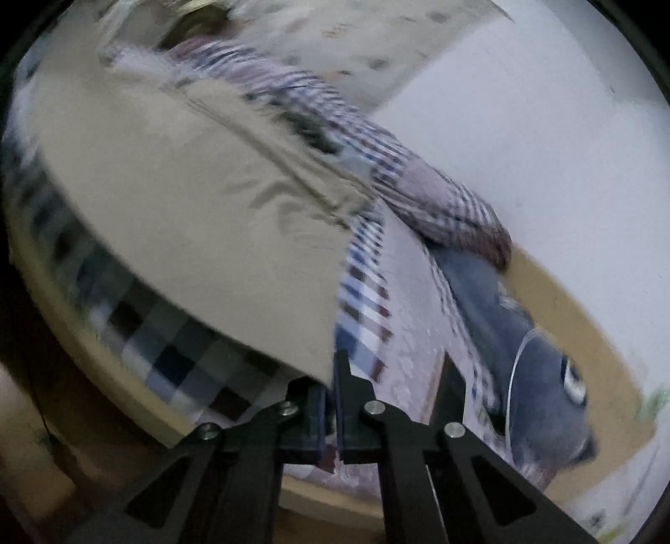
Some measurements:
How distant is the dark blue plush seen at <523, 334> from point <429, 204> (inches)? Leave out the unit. 26.0
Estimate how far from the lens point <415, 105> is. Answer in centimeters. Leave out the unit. 111.2
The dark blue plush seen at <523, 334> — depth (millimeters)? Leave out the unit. 462
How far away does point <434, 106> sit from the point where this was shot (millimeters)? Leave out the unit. 1094
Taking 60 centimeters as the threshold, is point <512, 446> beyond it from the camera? no
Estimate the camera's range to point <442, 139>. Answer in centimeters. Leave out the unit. 118.1
